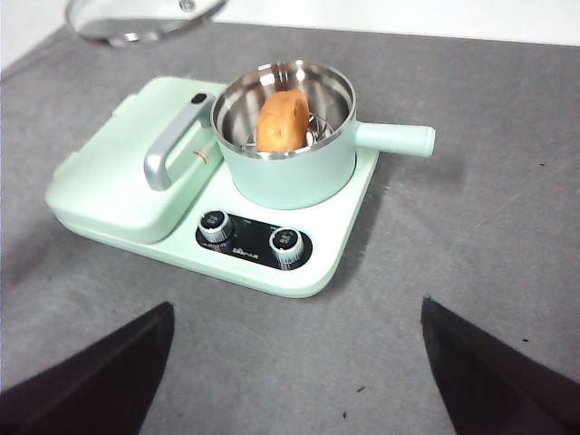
Query: so is the griddle handle at x=172, y=144 left of the tool tip or what
Reply YES or NO.
Result: YES
Query: so is the potato at x=282, y=120 left of the tool tip or what
Reply YES or NO.
Result: YES
Query: Looking at the image, how far left or right of the fingertips is the small steamer at x=292, y=182 (m)?
Result: Left 0.006 metres
Query: From the camera, how far is the griddle handle at x=172, y=144 (m)?
Result: Approx. 0.446 metres
Query: How far does the camera sit from the potato at x=282, y=120 (m)?
Result: Approx. 0.423 metres
Query: how far do the fingers have to go forward to get to the small steamer at x=292, y=182
Report lengths in m.
Result: Approx. 0.298 metres
